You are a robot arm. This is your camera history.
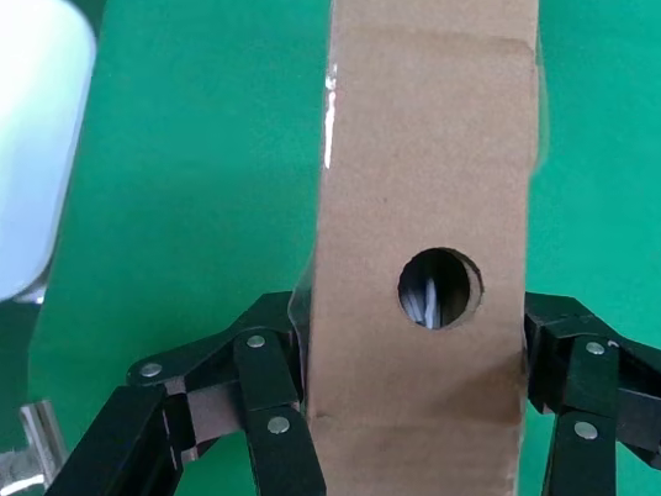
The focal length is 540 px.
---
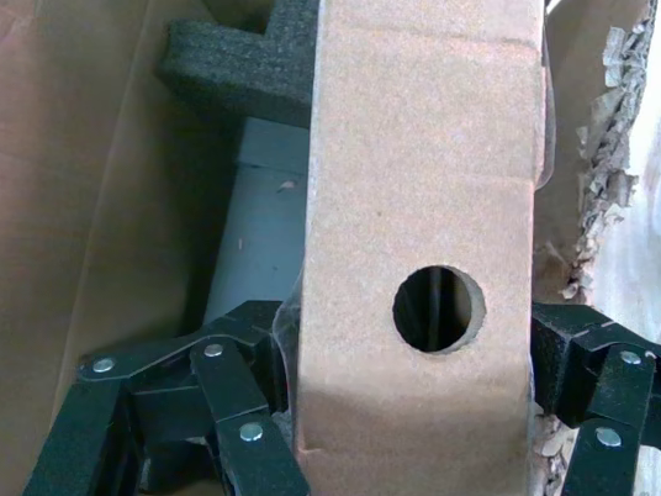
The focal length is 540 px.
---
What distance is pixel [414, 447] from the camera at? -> 11.3 centimeters
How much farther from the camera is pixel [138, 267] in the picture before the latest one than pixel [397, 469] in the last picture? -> 27.4 centimeters
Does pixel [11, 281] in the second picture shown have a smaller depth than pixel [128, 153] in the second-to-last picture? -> yes
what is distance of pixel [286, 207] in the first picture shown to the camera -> 38.5 centimeters
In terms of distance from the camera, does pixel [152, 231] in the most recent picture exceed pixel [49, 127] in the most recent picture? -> yes
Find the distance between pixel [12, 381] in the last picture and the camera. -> 31.7 centimeters
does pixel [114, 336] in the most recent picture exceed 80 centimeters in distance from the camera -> no
